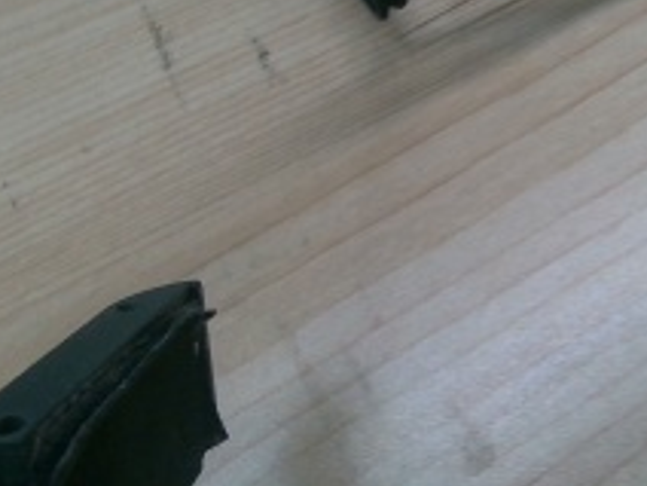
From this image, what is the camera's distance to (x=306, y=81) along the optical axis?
154mm

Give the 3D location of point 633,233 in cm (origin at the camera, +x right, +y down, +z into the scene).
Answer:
(5.9, -0.2, 11.9)

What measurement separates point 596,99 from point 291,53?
0.07 metres

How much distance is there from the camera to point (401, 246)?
0.13 metres

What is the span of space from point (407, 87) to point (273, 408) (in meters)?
0.07

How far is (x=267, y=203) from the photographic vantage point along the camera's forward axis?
5.64 inches

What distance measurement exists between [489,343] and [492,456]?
0.02 metres

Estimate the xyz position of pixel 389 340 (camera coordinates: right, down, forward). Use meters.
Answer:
(0.012, 0.018, 0.124)

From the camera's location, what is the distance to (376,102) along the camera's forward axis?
0.15 meters

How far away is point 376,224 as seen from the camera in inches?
5.30

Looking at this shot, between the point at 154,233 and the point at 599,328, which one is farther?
the point at 154,233

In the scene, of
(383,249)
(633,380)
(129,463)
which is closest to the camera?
(129,463)

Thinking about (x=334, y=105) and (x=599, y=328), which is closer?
(x=599, y=328)

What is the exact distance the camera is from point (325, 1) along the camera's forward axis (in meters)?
0.16

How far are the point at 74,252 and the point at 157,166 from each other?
2.5cm

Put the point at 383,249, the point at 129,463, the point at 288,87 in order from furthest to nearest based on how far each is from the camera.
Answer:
the point at 288,87 > the point at 383,249 > the point at 129,463

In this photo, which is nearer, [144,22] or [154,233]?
[154,233]

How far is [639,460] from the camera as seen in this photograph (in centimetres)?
10.3

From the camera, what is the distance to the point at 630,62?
0.13 m

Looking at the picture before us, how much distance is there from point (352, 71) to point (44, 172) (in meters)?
0.07

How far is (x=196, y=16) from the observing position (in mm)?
170

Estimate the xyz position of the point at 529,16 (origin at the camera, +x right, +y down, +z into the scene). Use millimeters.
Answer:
(46, -51, 145)
